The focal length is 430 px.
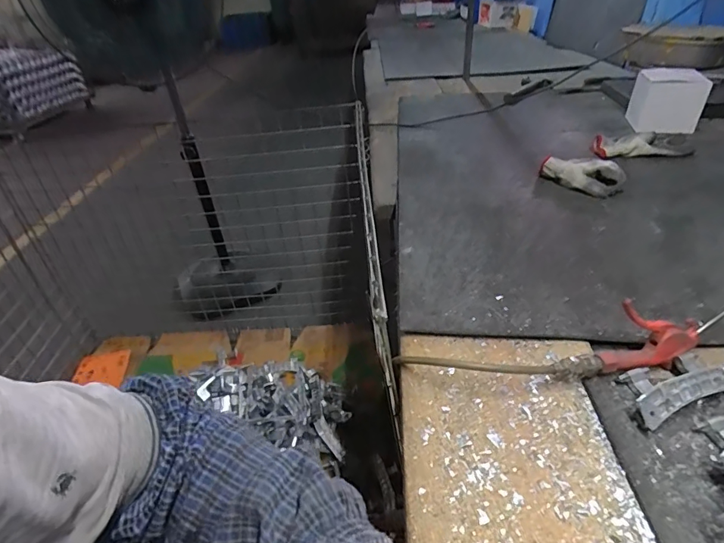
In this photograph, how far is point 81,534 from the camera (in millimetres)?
260

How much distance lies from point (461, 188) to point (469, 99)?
685 mm

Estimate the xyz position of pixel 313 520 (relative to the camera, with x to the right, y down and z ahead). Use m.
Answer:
(-0.030, 0.153, 0.266)

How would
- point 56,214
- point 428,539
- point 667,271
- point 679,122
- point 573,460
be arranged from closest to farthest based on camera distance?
point 428,539 < point 573,460 < point 667,271 < point 679,122 < point 56,214

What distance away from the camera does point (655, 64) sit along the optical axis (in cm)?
113.2

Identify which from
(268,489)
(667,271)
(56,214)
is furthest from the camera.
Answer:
(56,214)

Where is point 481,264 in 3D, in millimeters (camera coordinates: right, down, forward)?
(183, -11, 667)

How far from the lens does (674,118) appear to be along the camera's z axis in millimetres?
1034

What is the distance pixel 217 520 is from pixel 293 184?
0.99 m

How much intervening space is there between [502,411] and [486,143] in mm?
794

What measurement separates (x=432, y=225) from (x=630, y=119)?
71.8cm

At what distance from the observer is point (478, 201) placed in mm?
819

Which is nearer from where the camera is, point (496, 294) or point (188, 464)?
point (188, 464)

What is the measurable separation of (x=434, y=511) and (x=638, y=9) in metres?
1.94

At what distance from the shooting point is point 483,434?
435 millimetres

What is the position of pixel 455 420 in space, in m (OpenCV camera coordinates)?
(0.097, 0.154, 0.450)

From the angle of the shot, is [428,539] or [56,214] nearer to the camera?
[428,539]

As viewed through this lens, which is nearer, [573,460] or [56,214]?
[573,460]

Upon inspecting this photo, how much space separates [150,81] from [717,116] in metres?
1.74

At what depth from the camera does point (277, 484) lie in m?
0.29

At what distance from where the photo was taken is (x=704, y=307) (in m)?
0.58

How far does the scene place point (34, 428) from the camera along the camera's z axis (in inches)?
9.21

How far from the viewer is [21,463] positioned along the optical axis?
0.22 m
